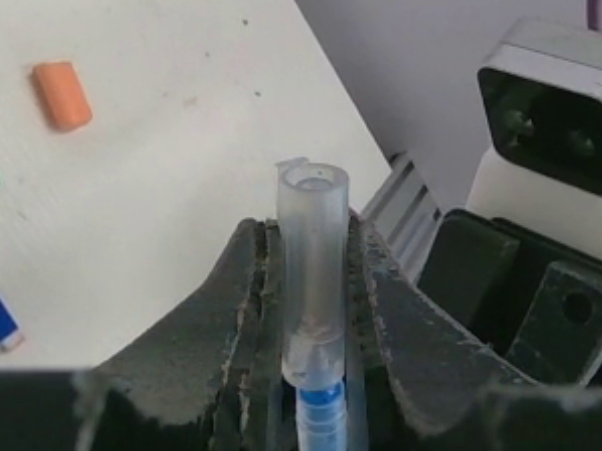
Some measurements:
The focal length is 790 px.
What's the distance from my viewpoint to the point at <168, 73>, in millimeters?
569 millimeters
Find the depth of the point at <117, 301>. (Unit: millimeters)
484 millimeters
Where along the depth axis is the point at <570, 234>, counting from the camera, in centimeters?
22.2 centimeters
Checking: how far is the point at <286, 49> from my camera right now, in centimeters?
69.4 centimeters
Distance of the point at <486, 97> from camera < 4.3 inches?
nope
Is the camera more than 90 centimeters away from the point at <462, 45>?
nope
